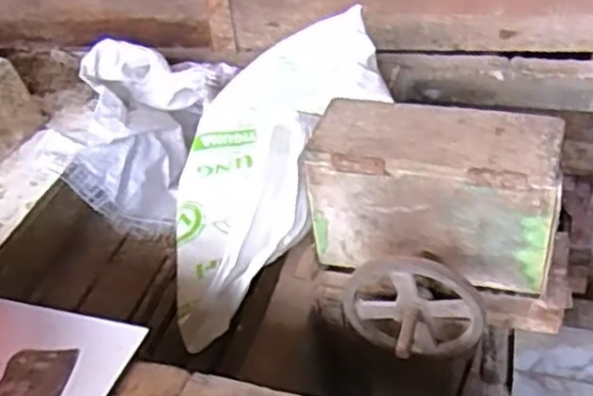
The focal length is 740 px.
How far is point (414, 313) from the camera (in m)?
0.990
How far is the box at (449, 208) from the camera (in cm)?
110.5
